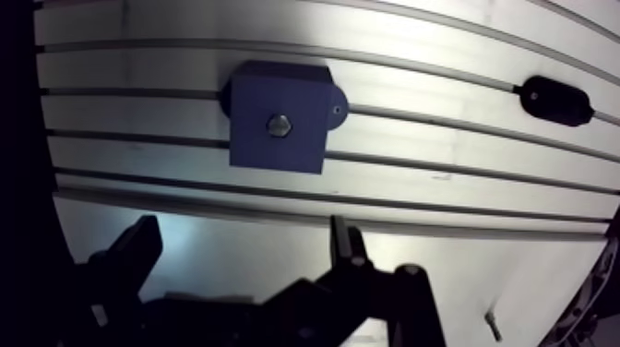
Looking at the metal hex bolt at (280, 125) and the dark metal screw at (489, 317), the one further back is the dark metal screw.
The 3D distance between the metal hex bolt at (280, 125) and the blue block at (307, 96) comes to 30 millimetres.
